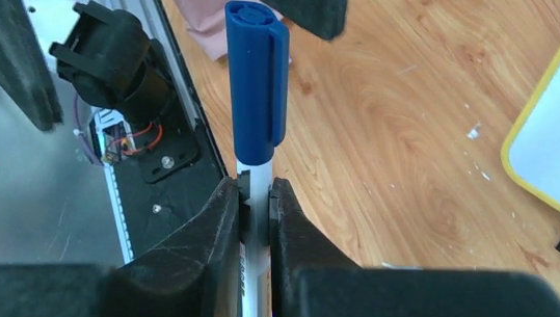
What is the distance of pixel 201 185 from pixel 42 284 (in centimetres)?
44.2

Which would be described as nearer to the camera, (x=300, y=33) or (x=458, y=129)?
(x=458, y=129)

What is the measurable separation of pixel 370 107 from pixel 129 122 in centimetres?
26.8

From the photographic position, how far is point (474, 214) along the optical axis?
0.376 metres

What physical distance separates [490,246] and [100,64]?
1.215ft

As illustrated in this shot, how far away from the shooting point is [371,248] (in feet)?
1.289

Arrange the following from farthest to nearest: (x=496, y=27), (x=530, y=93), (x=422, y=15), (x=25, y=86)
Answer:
(x=422, y=15) → (x=496, y=27) → (x=530, y=93) → (x=25, y=86)

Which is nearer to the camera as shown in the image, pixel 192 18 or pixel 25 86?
pixel 25 86

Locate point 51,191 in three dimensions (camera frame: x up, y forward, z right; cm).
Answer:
(-4.0, 54.4, -27.9)

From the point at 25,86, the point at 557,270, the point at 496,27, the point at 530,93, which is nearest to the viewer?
the point at 25,86

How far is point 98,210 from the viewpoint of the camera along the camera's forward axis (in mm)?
508

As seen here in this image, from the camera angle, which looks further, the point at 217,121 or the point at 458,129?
the point at 217,121

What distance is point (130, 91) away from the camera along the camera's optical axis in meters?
0.460

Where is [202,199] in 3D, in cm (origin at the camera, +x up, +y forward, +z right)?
(-4.1, 46.5, -8.0)

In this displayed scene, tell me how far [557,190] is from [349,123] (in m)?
0.188

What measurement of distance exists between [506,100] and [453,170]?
3.26 inches

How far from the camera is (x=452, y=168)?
395 mm

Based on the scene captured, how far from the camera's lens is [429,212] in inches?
15.29

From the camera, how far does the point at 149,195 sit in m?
0.487

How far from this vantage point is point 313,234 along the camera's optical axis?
98 millimetres

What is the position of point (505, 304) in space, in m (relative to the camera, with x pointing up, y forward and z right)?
(-0.011, 0.034, 0.017)

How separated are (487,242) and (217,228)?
0.324 meters

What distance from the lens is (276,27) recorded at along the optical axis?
0.318 feet
